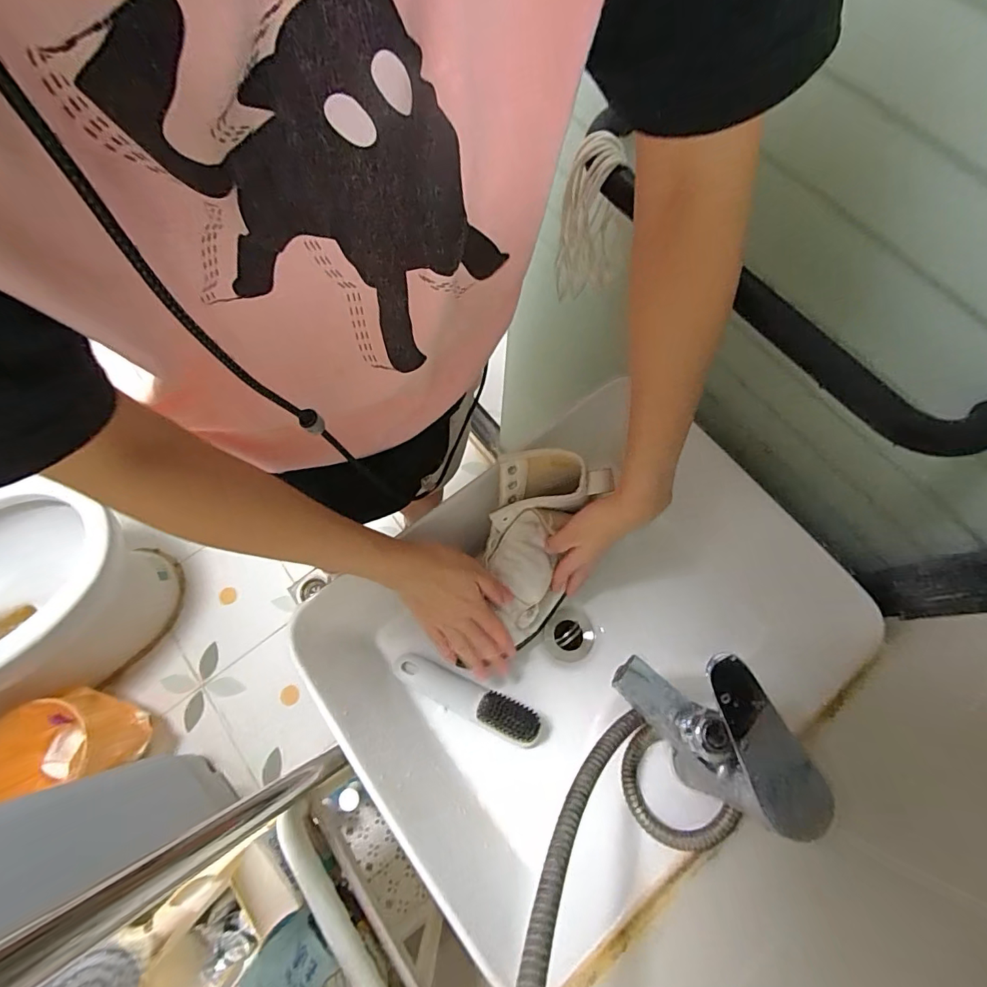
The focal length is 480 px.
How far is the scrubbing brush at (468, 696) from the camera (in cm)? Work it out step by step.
Opposite edges: (397, 662), (540, 734)
Physical span across the line of sight: about 16.9 cm
Apparent span = sqrt((540 - 397)^2 + (734 - 662)^2) = 160 px
Depth = focal length * physical span / apparent span = 480 * 16.9 / 160 = 50.7 cm
